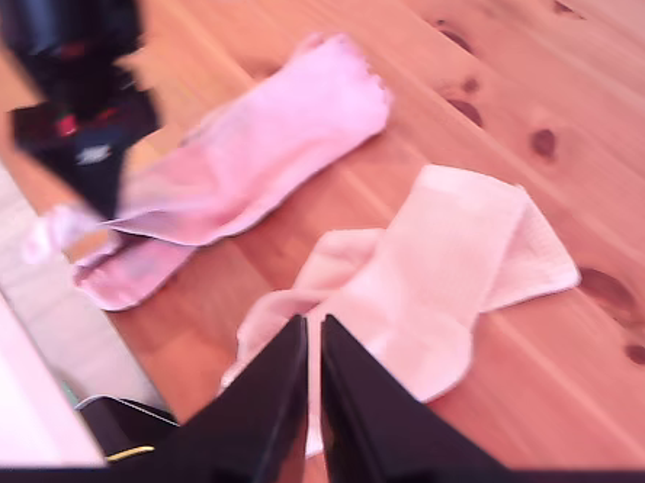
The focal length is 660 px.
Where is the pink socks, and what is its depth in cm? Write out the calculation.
Pixel: (263, 142)
Edges: (74, 271), (372, 72)
Apparent size = √((372 − 74)² + (271 − 72)²) = 358 px
Actual size ≈ 24.2 cm
Distance = focal length × actual size / apparent size = 660 × 24.2 / 358 = 44.6 cm
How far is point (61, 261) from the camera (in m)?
0.411
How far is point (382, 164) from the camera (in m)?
0.443
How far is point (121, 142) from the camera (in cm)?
28.3
